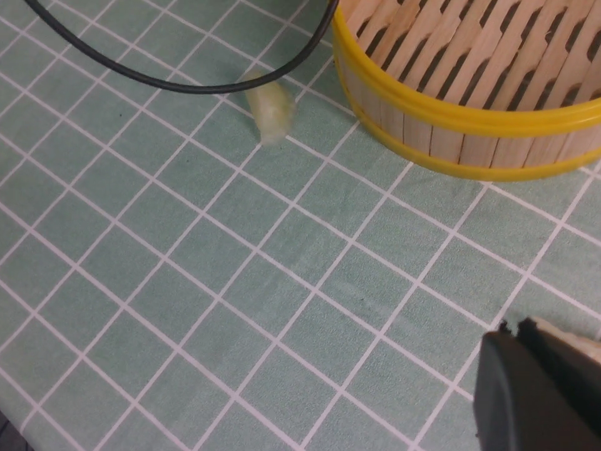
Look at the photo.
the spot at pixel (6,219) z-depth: 41.8 cm
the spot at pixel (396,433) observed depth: 31.5 cm
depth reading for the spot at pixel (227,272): 37.2 cm
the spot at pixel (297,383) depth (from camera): 33.6 cm
